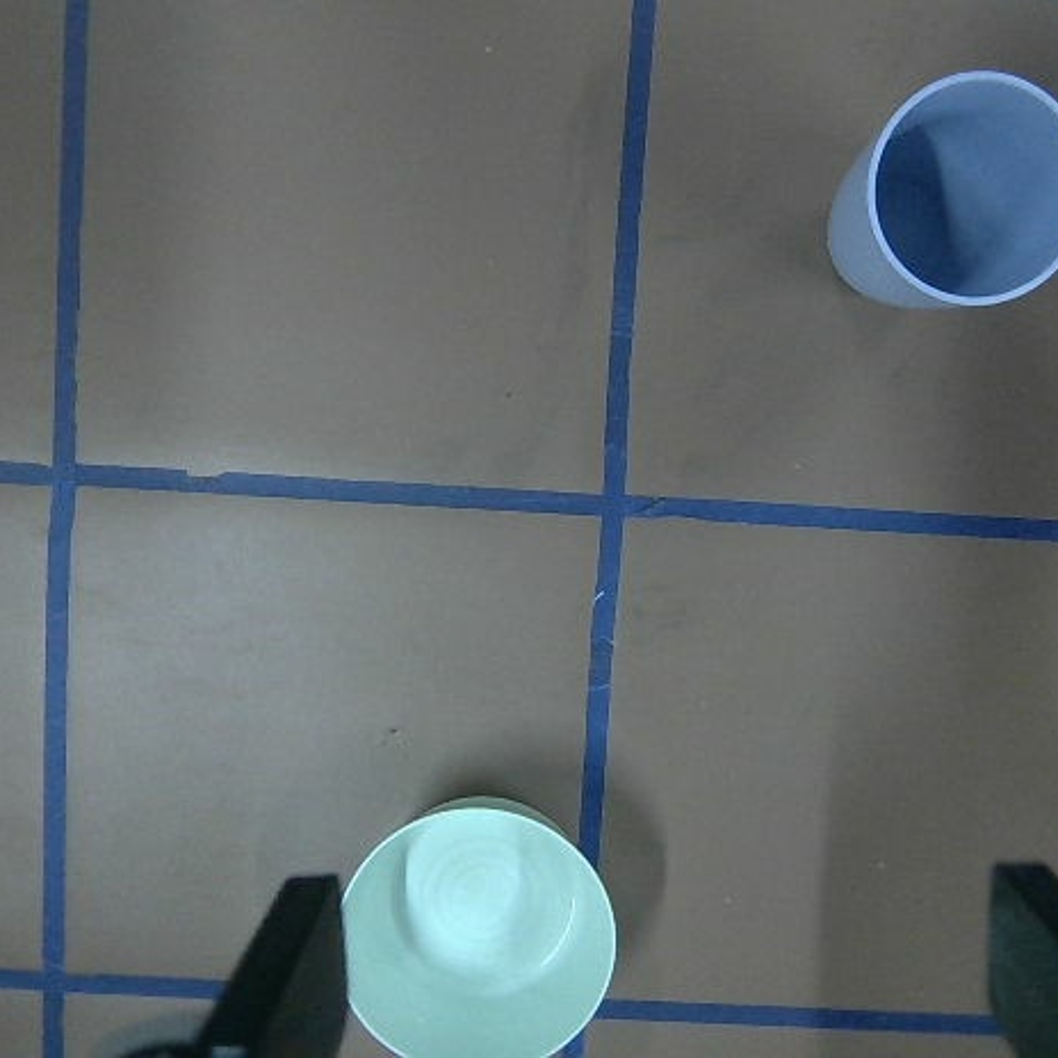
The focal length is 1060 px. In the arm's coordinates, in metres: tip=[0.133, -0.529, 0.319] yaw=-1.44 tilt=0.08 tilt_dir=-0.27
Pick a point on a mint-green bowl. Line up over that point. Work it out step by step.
Mint-green bowl: pixel (477, 915)
Where the gripper would land: (593, 619)
Gap right in the image ≈ -0.056 m
Gap up in the image ≈ -0.136 m
Image right, in the arm's axes = (cos(yaw), sin(yaw)) = (cos(-1.44), sin(-1.44)) = (0.130, -0.991)
Image up, in the arm's axes = (-sin(yaw), cos(yaw)) = (0.991, 0.130)
Move = gap right · image right + gap up · image up = -0.056 · (0.130, -0.991) + (-0.136) · (0.991, 0.130) = (-0.142, 0.038) m
Target = tip + move = (0.133, -0.529) + (-0.142, 0.038) = (-0.009, -0.491) m
Distance to move = √((-0.142)² + 0.038²) = 0.147 m
Lined up to begin with (within 0.02 m)? 0.147 ≥ 0.02, so no
